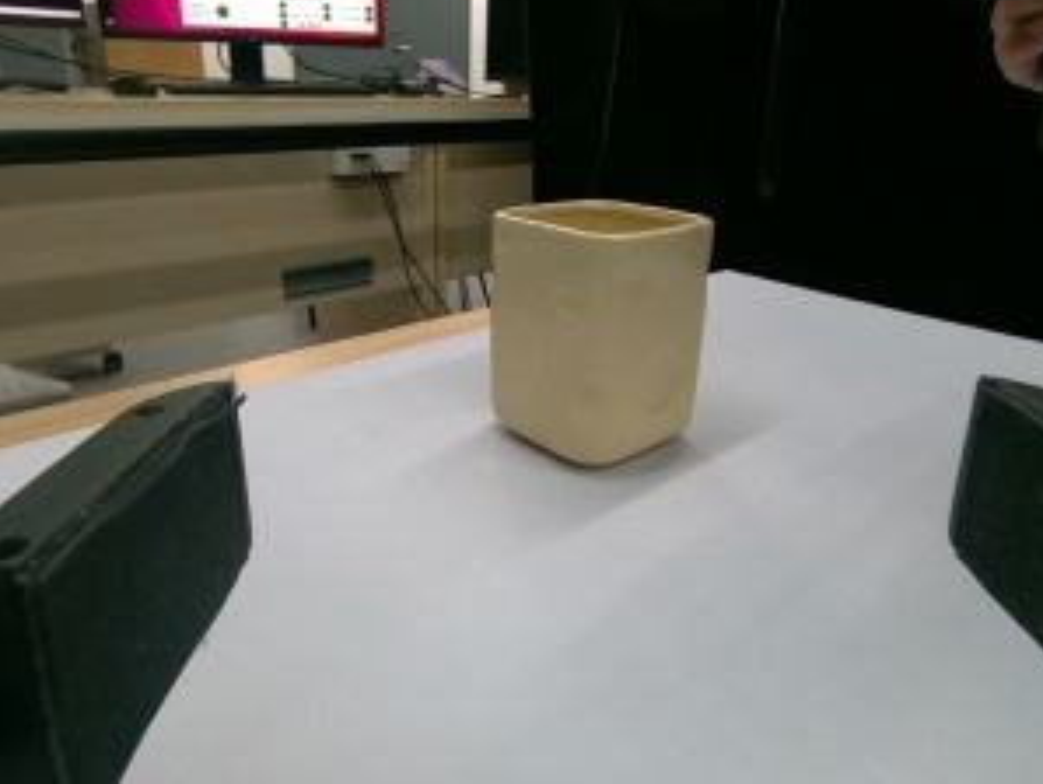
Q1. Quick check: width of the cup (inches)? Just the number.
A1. 3.8

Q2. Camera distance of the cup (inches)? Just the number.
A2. 12.1

